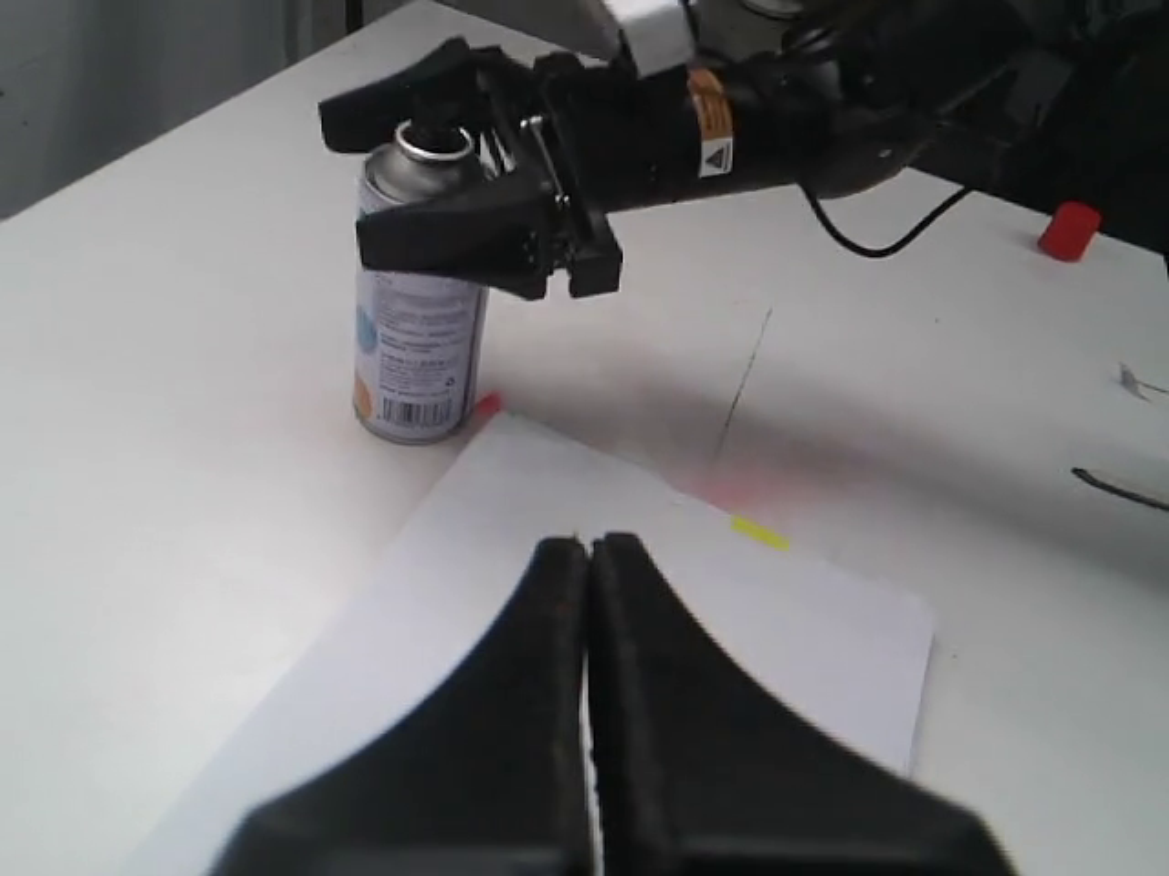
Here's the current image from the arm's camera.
1. Relative to the small red cap seen at (x=1069, y=227), is steering to the right a move away from or toward it?
toward
2. Mirror this picture across its vertical midline: is the small red cap seen at (x=1069, y=227) now right or left of centre?
left
